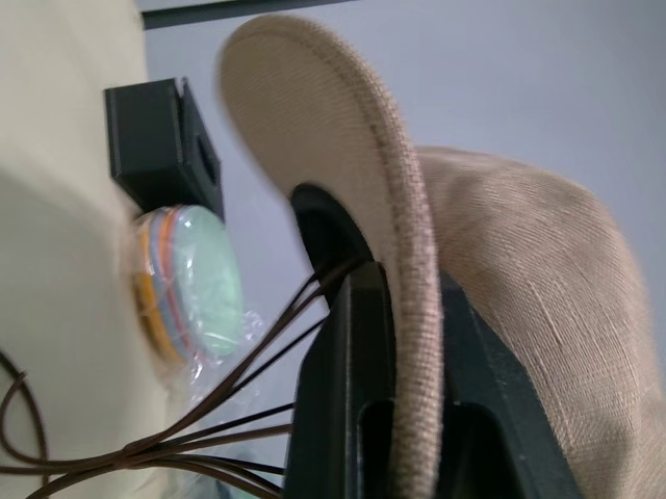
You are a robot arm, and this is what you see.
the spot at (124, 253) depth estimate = 41.2 cm
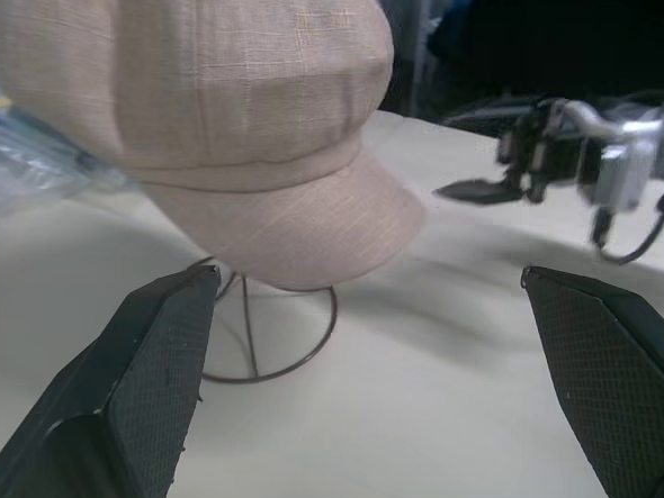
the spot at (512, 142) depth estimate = 32.8 cm
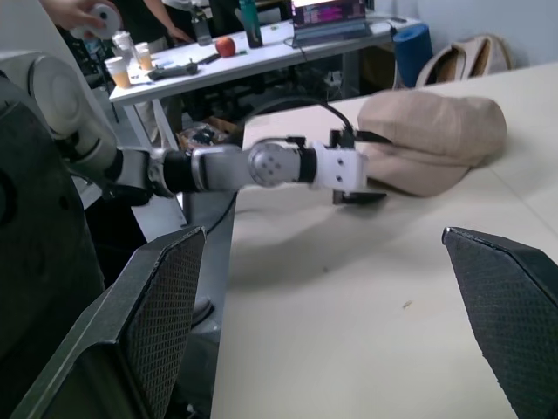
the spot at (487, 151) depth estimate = 50.1 cm
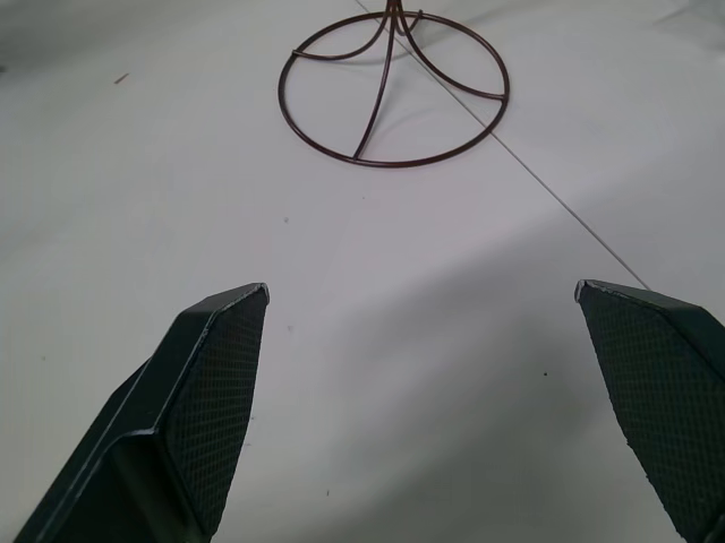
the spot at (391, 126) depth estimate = 28.6 cm
